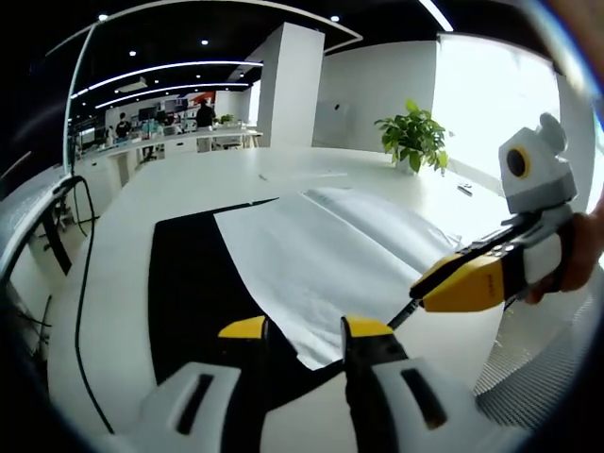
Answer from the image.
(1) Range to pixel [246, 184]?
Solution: 472 millimetres
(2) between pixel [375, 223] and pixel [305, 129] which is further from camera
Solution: pixel [305, 129]
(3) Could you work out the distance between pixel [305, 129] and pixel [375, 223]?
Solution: 2969 millimetres
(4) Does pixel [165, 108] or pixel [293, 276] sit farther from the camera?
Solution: pixel [165, 108]
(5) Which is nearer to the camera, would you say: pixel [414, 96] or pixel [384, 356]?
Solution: pixel [384, 356]
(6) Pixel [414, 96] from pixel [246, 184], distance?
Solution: 2806 millimetres
